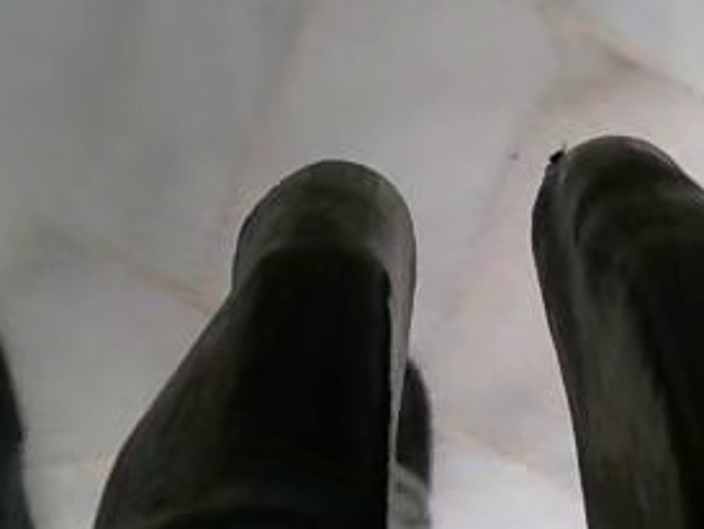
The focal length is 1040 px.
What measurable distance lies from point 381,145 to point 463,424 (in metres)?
0.179

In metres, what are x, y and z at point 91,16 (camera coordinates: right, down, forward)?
(-0.155, -0.148, 0.649)

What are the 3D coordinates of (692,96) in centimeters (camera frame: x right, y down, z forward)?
(20.9, -10.3, 63.2)

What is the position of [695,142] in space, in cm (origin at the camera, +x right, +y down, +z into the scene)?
(21.1, -7.5, 63.3)

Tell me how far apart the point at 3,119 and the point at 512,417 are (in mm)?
358

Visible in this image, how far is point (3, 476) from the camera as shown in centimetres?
63.9

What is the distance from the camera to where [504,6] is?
2.087 ft

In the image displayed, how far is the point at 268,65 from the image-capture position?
0.643 metres

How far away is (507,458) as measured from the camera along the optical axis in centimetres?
64.5

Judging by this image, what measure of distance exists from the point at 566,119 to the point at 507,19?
0.070 metres

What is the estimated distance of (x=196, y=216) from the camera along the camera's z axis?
64.7cm

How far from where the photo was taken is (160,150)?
64.7cm

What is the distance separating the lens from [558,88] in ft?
2.084

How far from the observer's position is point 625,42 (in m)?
0.633

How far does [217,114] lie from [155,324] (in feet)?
0.437

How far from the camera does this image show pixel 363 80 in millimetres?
640
